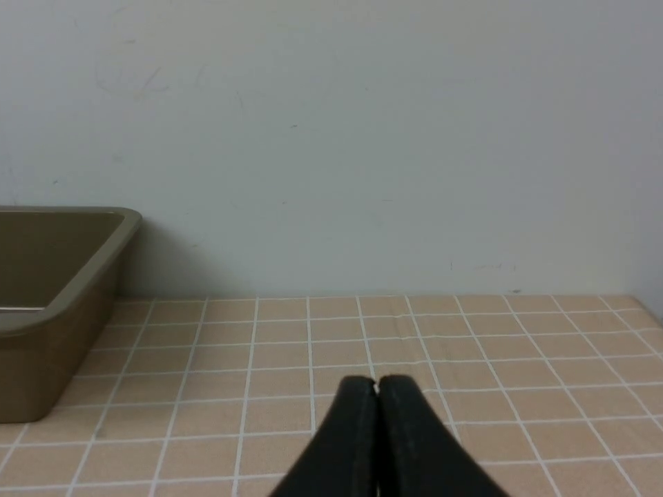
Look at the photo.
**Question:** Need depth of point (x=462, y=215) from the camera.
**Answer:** 59.6 cm

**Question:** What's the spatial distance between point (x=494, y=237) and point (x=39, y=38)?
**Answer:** 44.0 cm

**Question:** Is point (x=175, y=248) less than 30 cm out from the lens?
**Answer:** Nope

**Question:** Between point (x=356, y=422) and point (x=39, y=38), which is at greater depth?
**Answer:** Point (x=39, y=38)

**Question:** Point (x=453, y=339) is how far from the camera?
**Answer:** 54.2 cm

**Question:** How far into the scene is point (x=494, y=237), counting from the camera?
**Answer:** 60.5 cm

